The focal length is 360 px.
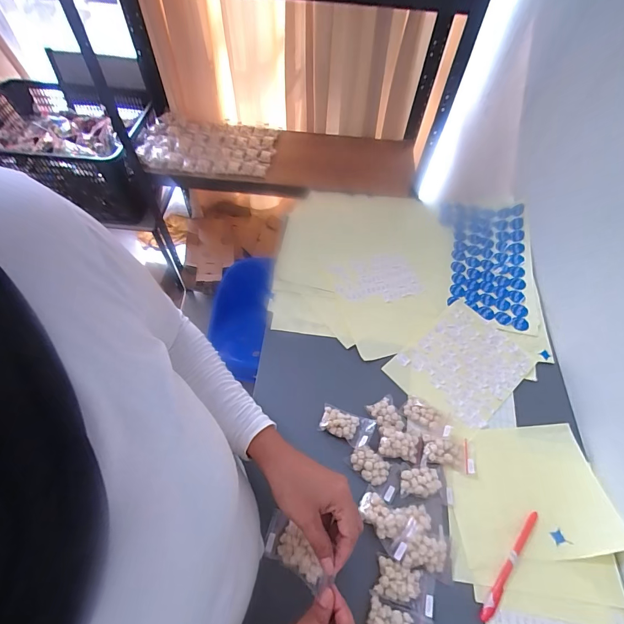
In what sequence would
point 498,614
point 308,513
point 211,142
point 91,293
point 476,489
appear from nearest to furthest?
point 91,293, point 308,513, point 498,614, point 476,489, point 211,142

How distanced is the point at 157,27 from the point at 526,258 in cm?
105.0

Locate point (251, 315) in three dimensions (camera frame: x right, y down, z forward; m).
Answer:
(-0.204, 0.012, 1.198)

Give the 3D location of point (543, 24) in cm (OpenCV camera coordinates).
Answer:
(49.1, -60.9, 76.0)

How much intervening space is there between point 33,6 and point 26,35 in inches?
3.92

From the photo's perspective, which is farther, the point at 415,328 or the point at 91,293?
the point at 415,328

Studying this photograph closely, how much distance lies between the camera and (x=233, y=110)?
1.16 metres

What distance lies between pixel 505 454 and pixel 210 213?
1.46m

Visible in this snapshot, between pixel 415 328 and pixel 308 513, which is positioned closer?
pixel 308 513

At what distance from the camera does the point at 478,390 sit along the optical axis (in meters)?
0.56

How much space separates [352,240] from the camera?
0.82 m

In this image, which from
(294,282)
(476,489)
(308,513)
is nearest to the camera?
(308,513)

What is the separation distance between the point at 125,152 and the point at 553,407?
121.3 centimetres

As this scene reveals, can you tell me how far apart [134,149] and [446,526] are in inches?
45.52

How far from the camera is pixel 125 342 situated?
23.1 centimetres

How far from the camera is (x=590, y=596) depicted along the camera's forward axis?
42.9 centimetres

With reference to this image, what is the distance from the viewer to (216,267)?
4.855 ft

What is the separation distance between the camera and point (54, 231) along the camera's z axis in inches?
8.00

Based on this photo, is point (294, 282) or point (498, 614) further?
point (294, 282)

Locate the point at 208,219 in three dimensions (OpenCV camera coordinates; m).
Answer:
(-0.465, -0.416, 1.605)

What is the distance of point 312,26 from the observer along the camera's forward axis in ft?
2.61

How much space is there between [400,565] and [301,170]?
1071 mm

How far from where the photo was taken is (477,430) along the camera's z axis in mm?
528
